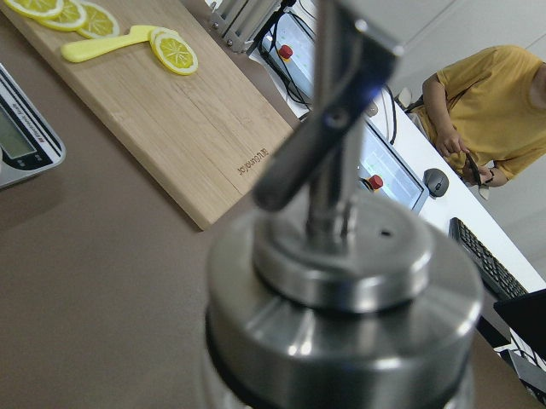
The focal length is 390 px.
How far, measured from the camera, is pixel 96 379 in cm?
28.9

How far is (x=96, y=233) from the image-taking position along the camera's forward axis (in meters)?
0.343

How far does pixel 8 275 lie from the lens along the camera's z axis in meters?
0.287

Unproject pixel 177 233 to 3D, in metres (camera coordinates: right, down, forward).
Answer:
(-0.096, 0.031, 0.392)

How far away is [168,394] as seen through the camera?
31.4 centimetres

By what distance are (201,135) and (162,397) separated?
27.5 cm

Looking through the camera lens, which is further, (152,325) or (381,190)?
(381,190)

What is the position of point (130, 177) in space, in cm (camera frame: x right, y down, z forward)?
(-14.2, -2.5, 39.1)

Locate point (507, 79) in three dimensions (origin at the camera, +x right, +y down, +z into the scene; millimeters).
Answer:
(905, -481, 1528)

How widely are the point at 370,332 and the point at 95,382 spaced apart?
0.251 metres

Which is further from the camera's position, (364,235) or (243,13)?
(243,13)

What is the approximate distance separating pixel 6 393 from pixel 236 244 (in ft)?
0.717

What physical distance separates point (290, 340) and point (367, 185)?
65.5 cm

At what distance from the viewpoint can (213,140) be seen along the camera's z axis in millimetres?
465

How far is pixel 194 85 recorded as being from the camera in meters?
0.492

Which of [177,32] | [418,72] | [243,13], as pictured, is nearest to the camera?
[177,32]

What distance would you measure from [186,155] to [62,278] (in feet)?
0.580

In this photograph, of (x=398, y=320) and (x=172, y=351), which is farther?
(x=172, y=351)

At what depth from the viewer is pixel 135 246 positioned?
0.358 m

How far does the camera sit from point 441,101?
1608 mm

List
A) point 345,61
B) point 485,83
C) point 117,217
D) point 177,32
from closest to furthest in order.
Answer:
point 345,61 → point 117,217 → point 177,32 → point 485,83

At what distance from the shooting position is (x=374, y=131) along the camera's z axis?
3.135 ft

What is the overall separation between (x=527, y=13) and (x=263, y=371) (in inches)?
93.62
